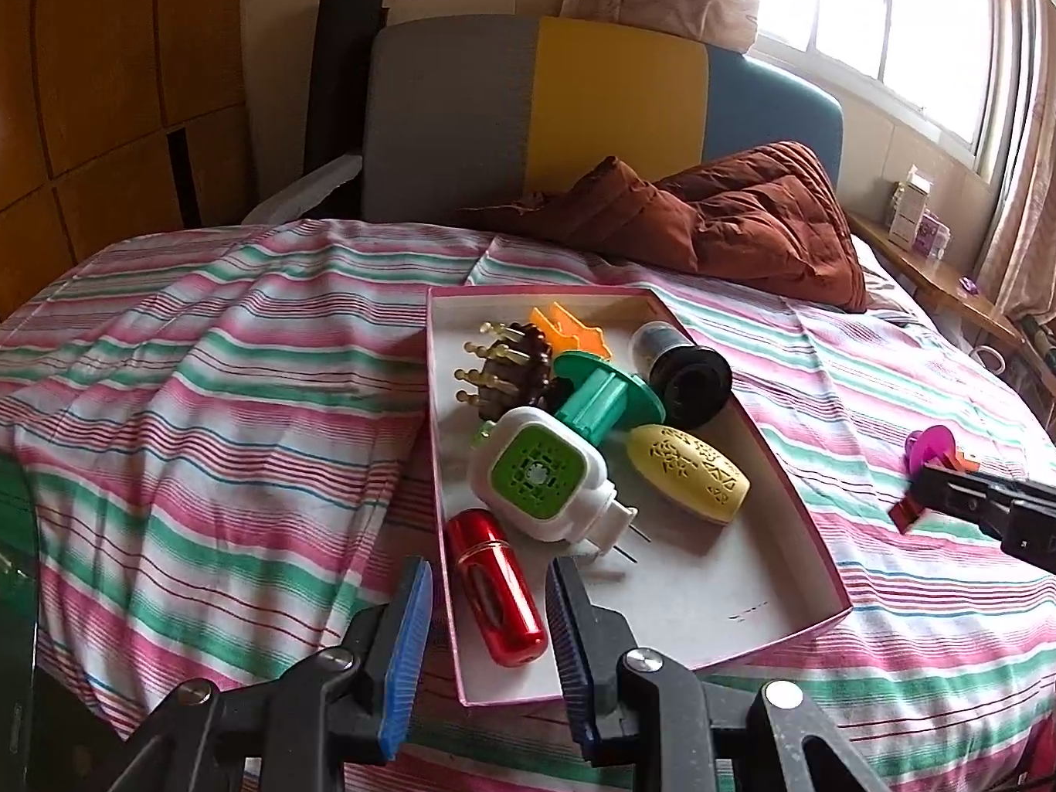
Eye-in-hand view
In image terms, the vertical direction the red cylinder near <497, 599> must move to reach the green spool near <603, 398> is up.
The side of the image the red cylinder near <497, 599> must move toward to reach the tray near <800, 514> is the right.
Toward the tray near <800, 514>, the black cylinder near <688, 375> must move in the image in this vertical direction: down.
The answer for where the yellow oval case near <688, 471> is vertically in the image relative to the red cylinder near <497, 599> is up.
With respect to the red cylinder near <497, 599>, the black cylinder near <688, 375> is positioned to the right in the frame.
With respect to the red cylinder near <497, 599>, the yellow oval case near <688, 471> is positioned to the right in the frame.
